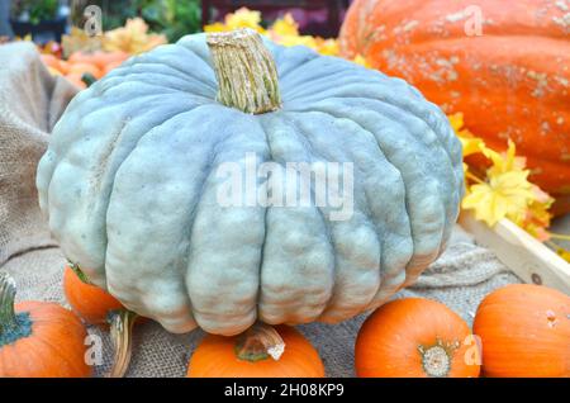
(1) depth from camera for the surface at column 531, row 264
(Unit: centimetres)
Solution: 91.6
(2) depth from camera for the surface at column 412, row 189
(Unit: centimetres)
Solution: 69.2
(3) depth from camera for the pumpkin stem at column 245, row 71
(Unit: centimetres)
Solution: 72.0
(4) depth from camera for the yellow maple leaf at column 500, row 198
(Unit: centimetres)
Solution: 99.8
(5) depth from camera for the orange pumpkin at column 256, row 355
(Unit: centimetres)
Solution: 66.7
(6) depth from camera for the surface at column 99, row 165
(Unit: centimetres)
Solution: 67.2
